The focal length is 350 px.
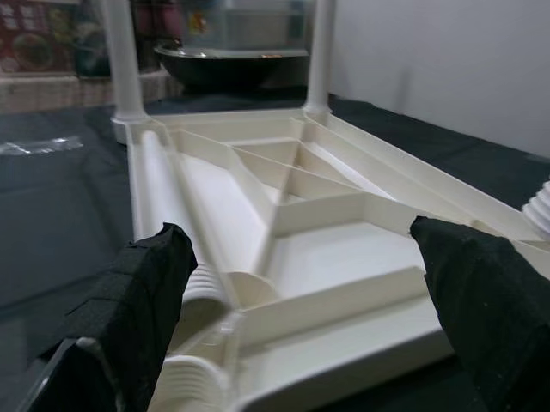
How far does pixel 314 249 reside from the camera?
0.32 metres

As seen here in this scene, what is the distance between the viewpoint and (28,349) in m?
0.21

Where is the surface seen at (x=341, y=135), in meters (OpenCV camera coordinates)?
(0.103, -0.113, 0.566)

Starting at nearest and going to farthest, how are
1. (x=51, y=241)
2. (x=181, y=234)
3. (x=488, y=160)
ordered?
(x=181, y=234) < (x=51, y=241) < (x=488, y=160)

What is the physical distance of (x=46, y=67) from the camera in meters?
0.87

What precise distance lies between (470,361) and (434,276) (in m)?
0.02

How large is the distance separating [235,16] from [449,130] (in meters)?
0.52

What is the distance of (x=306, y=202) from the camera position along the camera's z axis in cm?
34.3

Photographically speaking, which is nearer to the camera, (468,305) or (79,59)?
(468,305)

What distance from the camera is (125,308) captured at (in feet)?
0.21

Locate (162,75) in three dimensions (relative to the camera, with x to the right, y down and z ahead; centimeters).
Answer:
(-31.4, -35.5, 96.0)

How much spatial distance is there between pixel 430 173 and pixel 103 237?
1.158 feet

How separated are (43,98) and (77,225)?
0.71 m

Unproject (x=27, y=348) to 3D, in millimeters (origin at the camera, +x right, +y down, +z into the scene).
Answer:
(-152, 87, 214)

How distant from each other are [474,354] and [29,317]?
0.27 m

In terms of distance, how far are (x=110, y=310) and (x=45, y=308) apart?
22.9 cm

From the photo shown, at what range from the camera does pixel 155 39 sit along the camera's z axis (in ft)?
3.25

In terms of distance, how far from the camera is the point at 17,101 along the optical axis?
2.731ft

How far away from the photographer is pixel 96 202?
1.205 feet

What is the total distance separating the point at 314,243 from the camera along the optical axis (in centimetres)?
33.2

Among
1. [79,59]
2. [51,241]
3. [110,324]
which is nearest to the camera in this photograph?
[110,324]

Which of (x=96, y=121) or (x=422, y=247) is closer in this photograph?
(x=422, y=247)

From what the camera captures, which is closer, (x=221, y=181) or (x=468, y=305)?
(x=468, y=305)
